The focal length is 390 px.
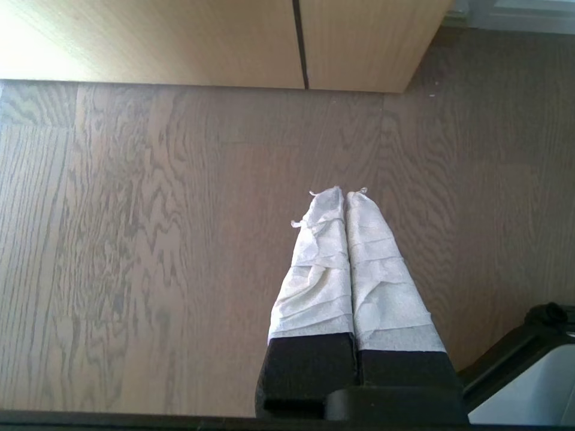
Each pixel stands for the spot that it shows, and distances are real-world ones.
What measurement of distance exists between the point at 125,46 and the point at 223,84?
0.15 meters

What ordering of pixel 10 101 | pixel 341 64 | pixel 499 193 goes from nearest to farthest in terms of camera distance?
pixel 341 64, pixel 499 193, pixel 10 101

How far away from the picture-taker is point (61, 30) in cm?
49.1

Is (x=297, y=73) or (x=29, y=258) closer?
(x=297, y=73)

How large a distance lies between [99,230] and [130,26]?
1.096 feet

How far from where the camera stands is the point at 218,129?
0.65 m

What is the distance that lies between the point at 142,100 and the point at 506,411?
0.66m

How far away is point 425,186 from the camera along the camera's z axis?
61.3cm

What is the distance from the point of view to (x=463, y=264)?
1.968 ft

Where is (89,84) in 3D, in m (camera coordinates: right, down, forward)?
(-0.332, -0.220, 0.670)

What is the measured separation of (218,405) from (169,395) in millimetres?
81

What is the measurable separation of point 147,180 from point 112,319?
0.23 metres

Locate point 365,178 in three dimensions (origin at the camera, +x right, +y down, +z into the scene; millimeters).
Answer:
(127, -60, 623)

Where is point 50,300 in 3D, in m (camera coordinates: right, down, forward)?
(-0.390, 0.141, 0.654)

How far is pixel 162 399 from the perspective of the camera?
62.5cm

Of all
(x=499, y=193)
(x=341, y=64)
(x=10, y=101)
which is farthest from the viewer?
(x=10, y=101)

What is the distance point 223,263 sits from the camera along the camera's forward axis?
63.2 centimetres

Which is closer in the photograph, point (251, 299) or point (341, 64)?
point (341, 64)

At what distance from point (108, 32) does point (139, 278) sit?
1.192ft

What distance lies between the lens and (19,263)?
0.66 m

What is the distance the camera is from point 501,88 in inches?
24.09

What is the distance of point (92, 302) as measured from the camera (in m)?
0.65
